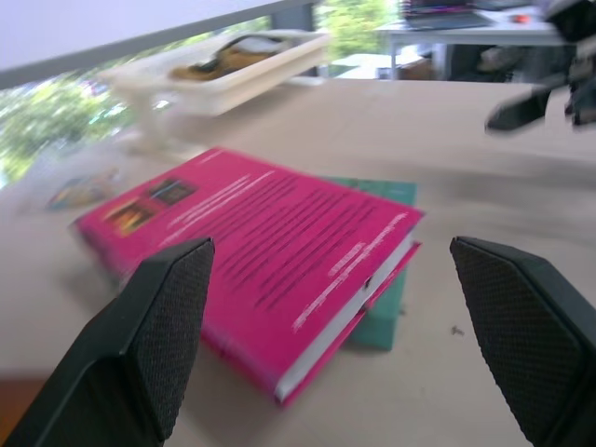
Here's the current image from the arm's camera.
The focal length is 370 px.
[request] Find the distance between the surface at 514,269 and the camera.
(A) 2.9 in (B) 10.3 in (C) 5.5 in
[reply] (A)
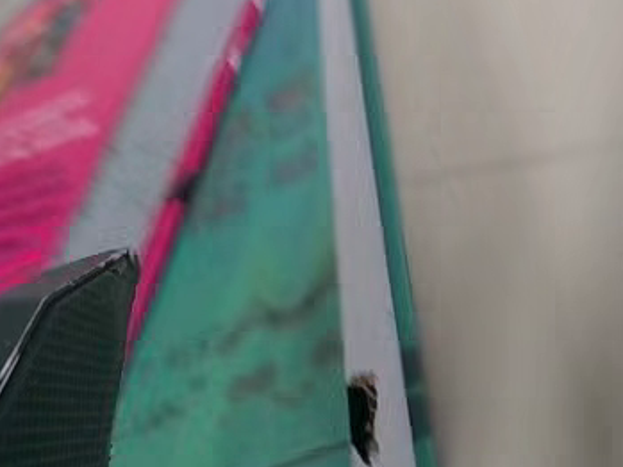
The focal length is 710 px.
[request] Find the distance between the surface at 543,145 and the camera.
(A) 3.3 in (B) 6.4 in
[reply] (B)
